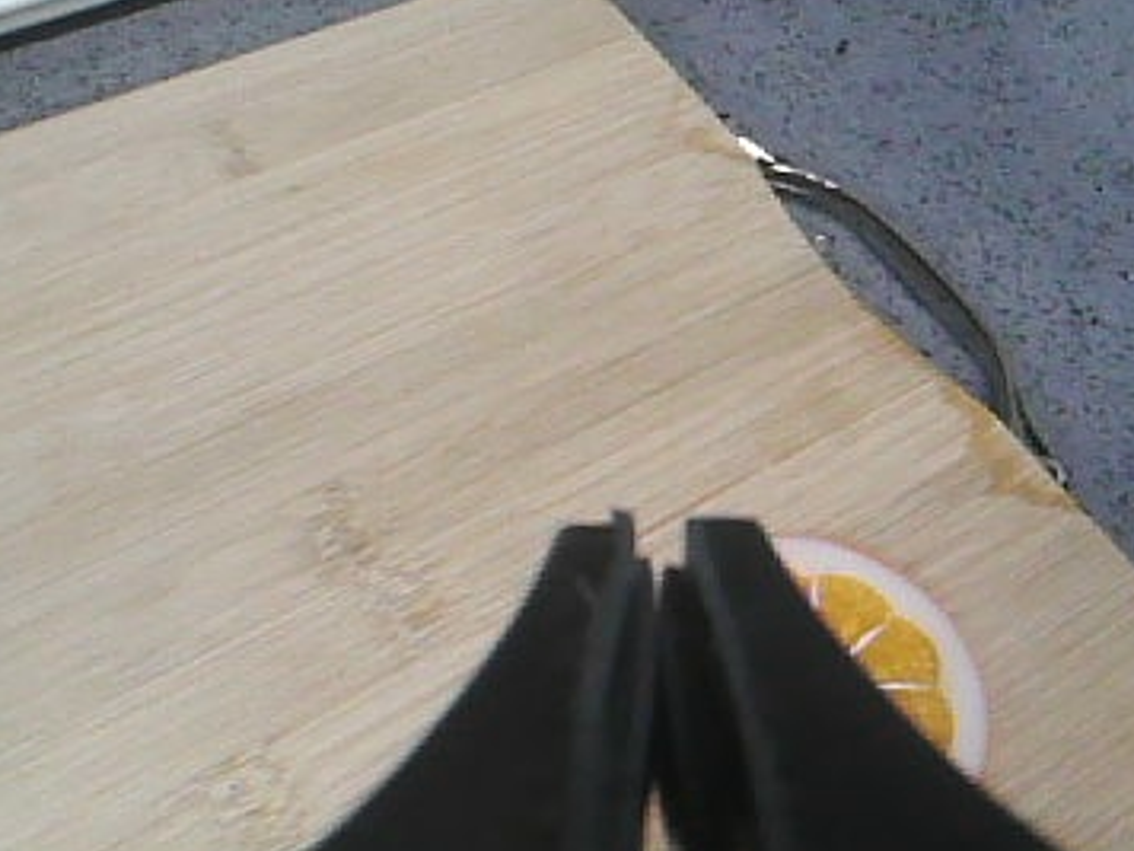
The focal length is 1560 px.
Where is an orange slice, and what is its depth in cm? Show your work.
Position in the image: (877, 610)
Edges: (813, 539), (986, 734)
Size in pixels = √((986 - 813)² + (734 - 539)²) = 261 px
Real size ≈ 4.3 cm
Depth = focal length · real size / size in pixels = 1560 · 4.3 / 261 = 25.7 cm
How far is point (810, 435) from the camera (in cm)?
29.2
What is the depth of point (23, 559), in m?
0.264
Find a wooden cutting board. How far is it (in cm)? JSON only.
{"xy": [103, 460], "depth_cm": 27.8}
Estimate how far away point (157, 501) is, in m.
0.273
